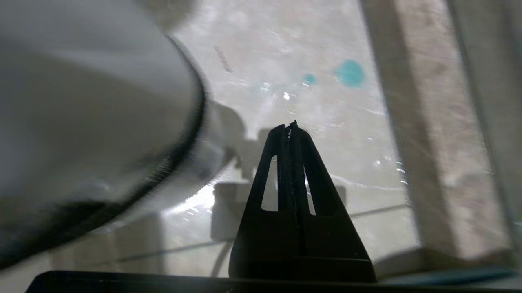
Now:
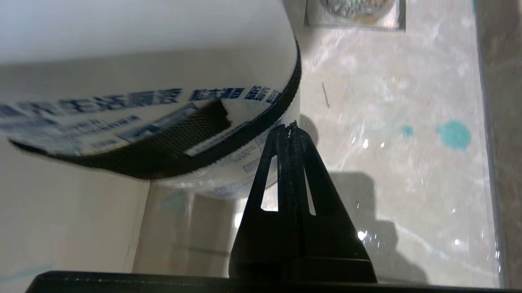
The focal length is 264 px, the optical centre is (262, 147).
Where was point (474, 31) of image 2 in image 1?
out of view
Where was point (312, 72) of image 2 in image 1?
[203, 37]
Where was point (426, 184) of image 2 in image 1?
[335, 126]
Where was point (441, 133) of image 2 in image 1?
[338, 75]
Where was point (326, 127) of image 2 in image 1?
[232, 93]
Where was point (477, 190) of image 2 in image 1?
[376, 120]
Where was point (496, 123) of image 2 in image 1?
[380, 55]
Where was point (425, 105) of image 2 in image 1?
[320, 50]
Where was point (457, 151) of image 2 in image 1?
[355, 89]
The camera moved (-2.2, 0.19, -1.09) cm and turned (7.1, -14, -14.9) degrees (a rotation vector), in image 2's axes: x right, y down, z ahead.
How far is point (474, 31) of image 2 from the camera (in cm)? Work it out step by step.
Match in image 1: out of view, so can't triangulate
Depth by eye ≈ 27.5 cm
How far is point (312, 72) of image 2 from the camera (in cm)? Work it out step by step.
Match in image 1: (203, 37)
Lens distortion: small
Corrected for the turn = (203, 37) rotated by (-7.1, 14, 14.9) degrees = (293, 72)
Parallax in x = 293 - 312 = -19 px
Pixels from centre = 293 - 262 = 31 px
Depth = (focal length × move right - pixels from centre × move ahead) / parallax = (264 × (-2.2) - 31 × (-1.09)) / (-19) = (-580.8 - (-33.79)) / (-19) = -547.01 / (-19) = 28.8 cm
